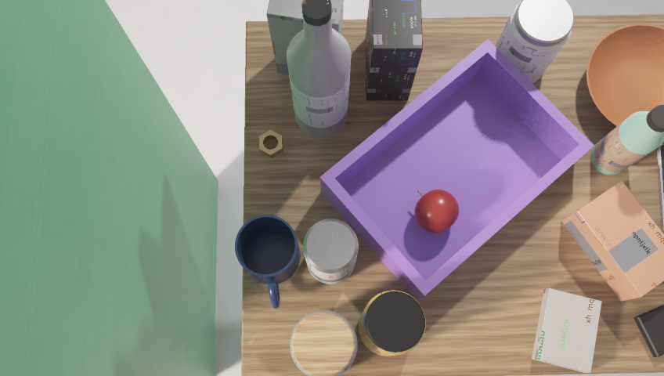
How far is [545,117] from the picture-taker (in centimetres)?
90.8

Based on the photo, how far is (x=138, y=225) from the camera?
3.637ft

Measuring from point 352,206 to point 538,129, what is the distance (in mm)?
295

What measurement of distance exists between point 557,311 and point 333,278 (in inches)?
11.68

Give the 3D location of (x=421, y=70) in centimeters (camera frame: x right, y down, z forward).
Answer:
(13.1, -17.1, 98.9)

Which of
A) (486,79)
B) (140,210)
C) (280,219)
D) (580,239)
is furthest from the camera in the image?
(140,210)

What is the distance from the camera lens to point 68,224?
31.98 inches

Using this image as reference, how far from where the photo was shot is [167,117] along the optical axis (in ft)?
4.34

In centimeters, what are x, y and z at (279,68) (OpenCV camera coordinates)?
(-7.5, -17.1, 96.7)

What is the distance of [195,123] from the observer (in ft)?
6.45

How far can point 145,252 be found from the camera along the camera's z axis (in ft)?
3.77

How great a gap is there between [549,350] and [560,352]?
0.046 feet

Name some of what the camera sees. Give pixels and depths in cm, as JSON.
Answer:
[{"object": "bottle", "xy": [629, 141], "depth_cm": 84.1}]

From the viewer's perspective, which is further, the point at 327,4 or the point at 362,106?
the point at 362,106

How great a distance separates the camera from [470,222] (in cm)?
93.0

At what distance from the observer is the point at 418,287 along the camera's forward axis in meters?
0.84

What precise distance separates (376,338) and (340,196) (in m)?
0.19

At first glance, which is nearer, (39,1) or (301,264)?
(39,1)
